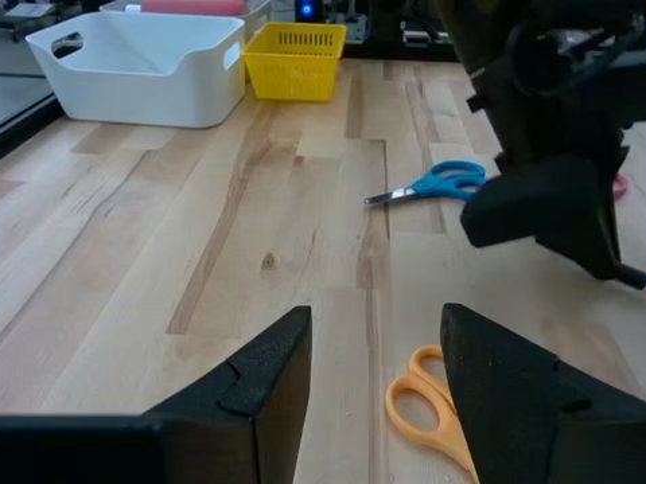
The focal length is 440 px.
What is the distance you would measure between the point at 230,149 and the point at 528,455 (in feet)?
1.341

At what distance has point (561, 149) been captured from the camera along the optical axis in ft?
0.800

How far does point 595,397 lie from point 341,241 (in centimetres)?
26.7

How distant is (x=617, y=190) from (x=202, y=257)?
35.1cm

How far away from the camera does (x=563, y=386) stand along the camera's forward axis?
0.208ft

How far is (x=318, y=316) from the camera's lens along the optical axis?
0.267m

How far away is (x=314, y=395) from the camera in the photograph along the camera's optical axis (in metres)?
0.225

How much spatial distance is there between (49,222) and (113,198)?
0.051m

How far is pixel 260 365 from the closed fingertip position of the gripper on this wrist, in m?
0.043

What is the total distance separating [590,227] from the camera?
0.256 m

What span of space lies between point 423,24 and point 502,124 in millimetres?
518

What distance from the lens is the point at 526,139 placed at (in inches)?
9.80

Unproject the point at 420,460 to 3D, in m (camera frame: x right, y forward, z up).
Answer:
(0.045, 0.198, -0.101)

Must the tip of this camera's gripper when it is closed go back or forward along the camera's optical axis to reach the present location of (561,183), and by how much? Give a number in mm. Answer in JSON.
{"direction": "forward", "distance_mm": 88}

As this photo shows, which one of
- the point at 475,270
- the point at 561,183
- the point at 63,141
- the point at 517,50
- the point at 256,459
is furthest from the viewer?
the point at 63,141

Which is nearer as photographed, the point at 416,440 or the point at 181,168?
the point at 416,440

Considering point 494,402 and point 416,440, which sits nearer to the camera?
point 494,402

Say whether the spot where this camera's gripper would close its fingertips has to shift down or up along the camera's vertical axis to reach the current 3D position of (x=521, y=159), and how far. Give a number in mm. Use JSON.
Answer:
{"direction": "up", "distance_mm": 70}

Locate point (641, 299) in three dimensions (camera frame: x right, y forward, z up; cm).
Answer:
(20.9, 27.6, -3.8)

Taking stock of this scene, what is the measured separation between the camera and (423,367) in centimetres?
23.8

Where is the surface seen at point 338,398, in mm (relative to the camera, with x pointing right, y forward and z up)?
(8, 223, -81)

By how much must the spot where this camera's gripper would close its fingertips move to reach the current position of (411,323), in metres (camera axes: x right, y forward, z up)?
(0.039, 0.154, -0.029)

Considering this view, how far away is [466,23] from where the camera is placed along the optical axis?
0.777 ft

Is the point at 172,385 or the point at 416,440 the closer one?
the point at 416,440

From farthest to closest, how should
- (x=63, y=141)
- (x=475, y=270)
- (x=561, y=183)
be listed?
(x=63, y=141) → (x=475, y=270) → (x=561, y=183)

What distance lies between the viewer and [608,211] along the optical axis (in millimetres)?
265

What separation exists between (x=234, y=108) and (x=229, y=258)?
269 mm
